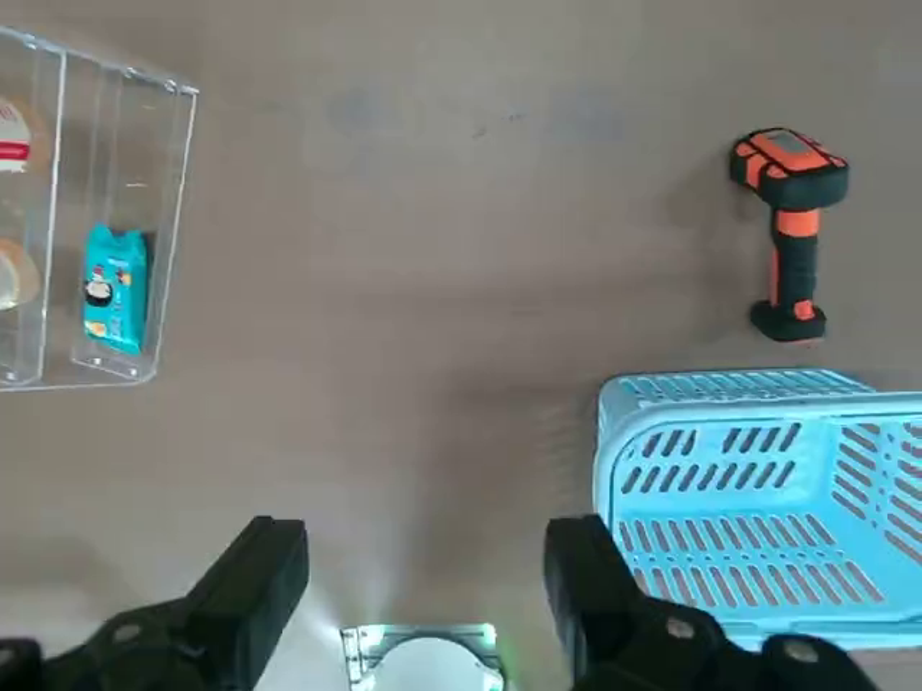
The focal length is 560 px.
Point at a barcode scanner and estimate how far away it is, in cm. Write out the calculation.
Position in the image: (787, 210)
Endpoints: (789, 130), (789, 341)
Size in pixels = 341 - 130 = 211 px
Physical size ≈ 19.5 cm
Depth = focal length × physical size / size in pixels = 560 × 19.5 / 211 = 51.8 cm
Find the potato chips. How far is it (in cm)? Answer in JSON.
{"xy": [115, 291], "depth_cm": 55.7}
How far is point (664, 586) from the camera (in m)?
0.54
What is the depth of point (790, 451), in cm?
62.7
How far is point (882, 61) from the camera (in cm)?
51.0
